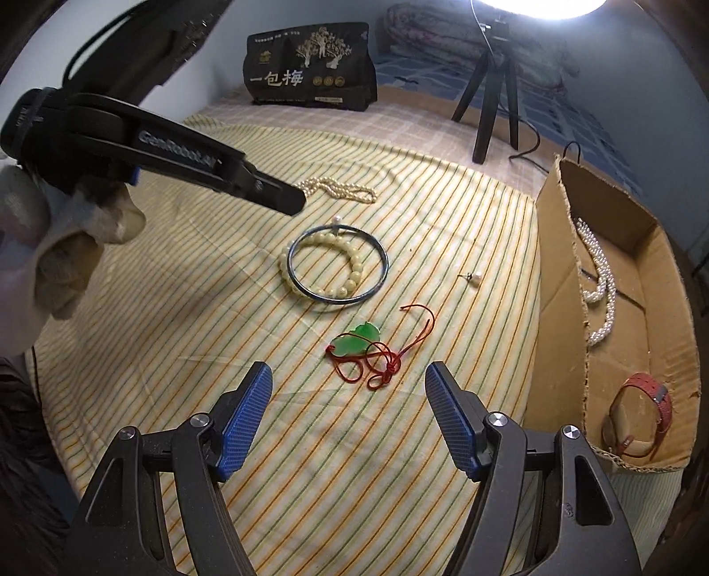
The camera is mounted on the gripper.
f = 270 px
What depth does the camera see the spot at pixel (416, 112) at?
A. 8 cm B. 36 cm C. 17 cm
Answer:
B
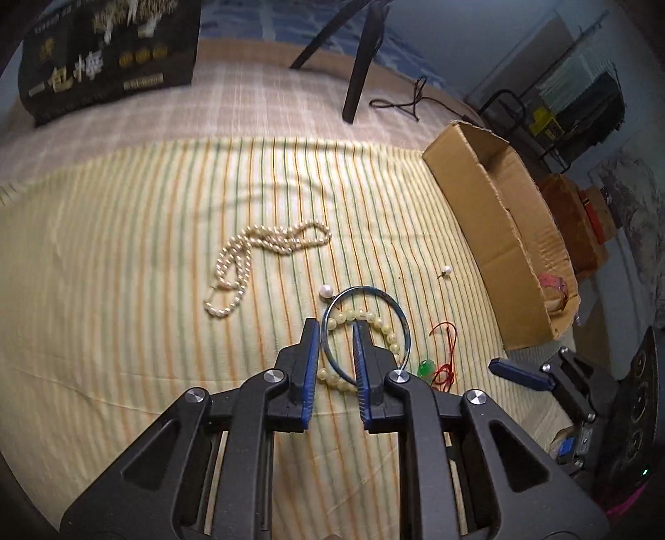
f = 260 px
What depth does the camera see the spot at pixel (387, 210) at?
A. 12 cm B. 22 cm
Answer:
B
